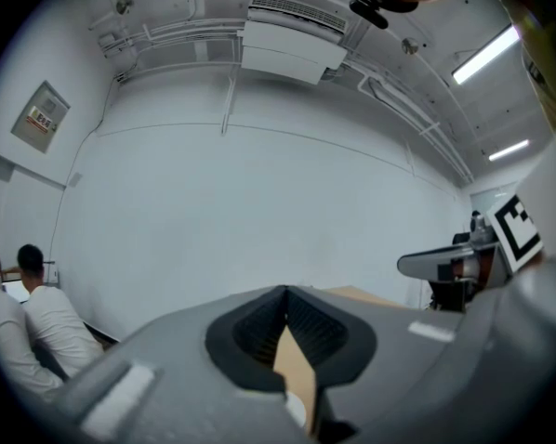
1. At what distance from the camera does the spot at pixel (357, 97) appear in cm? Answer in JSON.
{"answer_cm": 148.0}
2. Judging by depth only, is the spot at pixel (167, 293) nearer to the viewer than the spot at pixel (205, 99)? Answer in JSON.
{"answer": true}
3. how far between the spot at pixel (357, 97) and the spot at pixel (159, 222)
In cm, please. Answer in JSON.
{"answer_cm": 281.3}
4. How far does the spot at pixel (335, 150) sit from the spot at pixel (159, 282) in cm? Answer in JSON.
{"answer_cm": 182.3}
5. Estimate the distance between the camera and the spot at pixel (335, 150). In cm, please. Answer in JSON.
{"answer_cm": 120.8}
